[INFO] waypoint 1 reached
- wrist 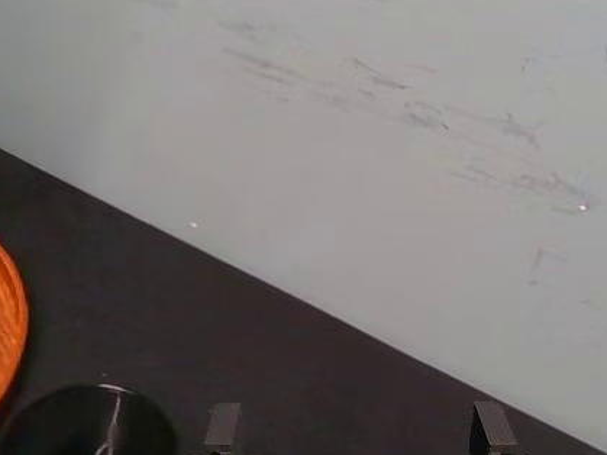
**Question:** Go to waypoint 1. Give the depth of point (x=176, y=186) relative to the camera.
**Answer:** 47.4 cm

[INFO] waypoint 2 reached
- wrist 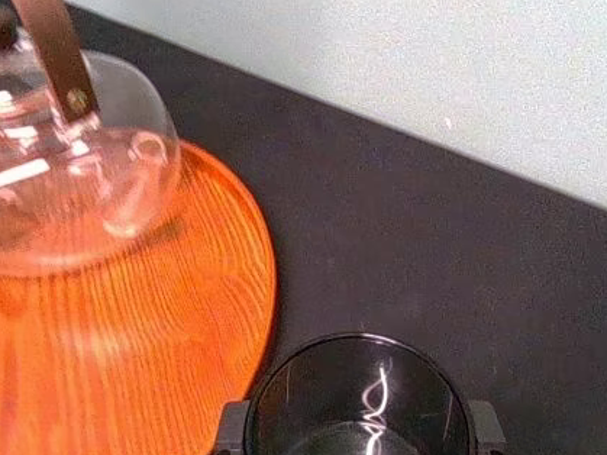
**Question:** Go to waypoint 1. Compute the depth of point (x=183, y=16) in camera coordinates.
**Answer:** 42.8 cm

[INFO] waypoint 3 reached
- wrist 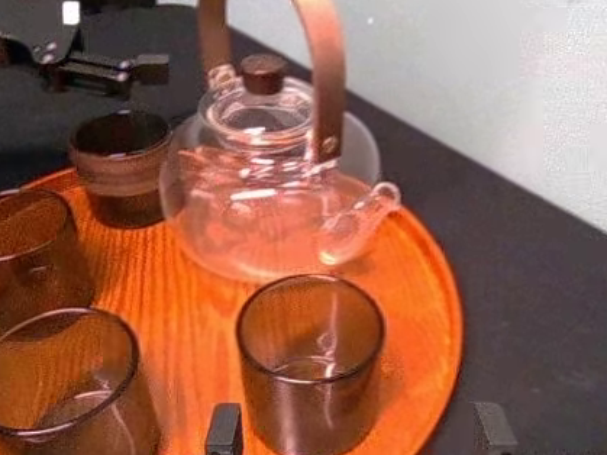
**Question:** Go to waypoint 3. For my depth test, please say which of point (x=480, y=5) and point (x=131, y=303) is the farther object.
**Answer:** point (x=480, y=5)

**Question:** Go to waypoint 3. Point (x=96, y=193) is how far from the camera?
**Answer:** 38.7 cm

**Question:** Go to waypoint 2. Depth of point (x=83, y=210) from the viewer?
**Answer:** 28.7 cm

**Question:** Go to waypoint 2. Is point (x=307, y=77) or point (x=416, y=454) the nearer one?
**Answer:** point (x=416, y=454)

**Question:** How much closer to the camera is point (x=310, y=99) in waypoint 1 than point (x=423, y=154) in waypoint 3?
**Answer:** 9.0 cm

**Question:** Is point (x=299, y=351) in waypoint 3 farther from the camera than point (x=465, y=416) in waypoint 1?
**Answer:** no

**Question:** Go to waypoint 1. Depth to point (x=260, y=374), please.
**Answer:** 36.2 cm

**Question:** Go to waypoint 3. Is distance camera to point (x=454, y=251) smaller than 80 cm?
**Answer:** yes

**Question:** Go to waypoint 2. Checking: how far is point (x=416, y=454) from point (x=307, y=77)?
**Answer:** 33.2 cm

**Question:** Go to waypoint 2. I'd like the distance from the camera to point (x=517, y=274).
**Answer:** 29.7 cm

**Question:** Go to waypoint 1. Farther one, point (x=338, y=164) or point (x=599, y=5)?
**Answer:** point (x=338, y=164)

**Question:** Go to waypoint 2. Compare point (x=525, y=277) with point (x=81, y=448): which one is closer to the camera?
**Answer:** point (x=81, y=448)

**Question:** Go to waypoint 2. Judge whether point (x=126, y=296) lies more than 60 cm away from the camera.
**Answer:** no

